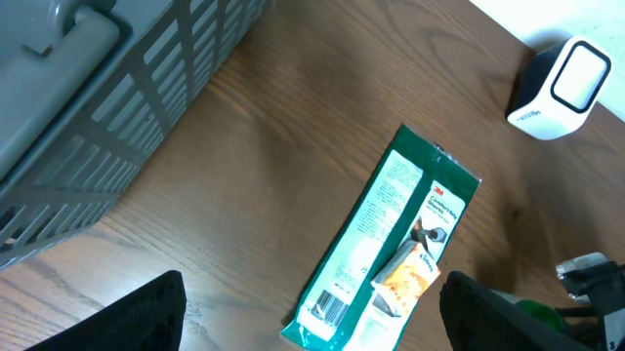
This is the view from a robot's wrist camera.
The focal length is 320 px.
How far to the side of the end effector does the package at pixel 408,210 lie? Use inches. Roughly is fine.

My estimate is 5in right.

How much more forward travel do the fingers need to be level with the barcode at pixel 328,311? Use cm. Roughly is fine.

About 18cm along the axis.

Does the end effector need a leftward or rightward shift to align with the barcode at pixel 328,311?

It's right for the barcode at pixel 328,311.

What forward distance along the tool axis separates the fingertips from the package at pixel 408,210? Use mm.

That'd be 274mm.

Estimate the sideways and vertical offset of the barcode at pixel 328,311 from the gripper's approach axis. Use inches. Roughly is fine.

Move 1in right and 9in down.

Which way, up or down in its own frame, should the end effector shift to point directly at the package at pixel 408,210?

Go down.

